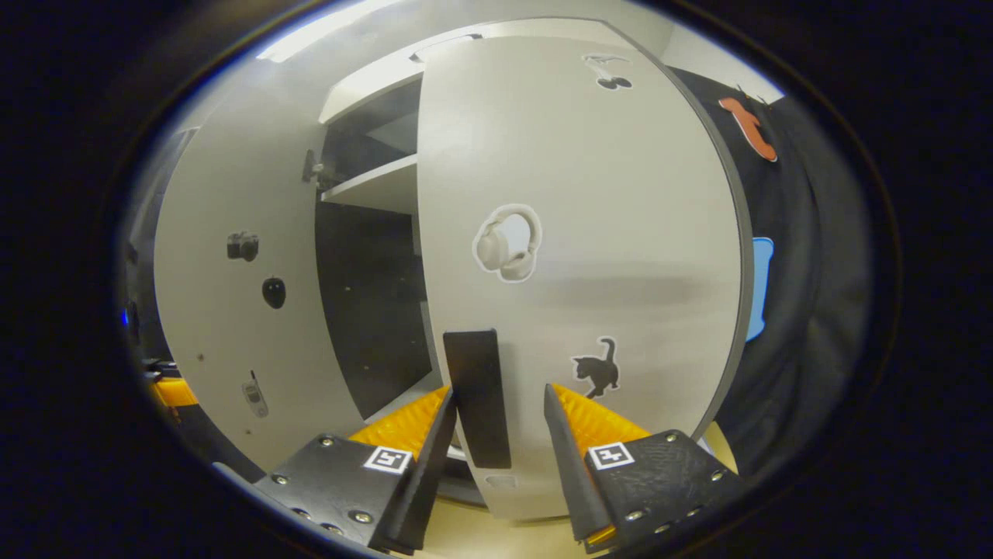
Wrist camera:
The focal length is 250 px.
Judging by the image, how wide do you think the headphone sticker near (512,265) is?
~4.5 centimeters
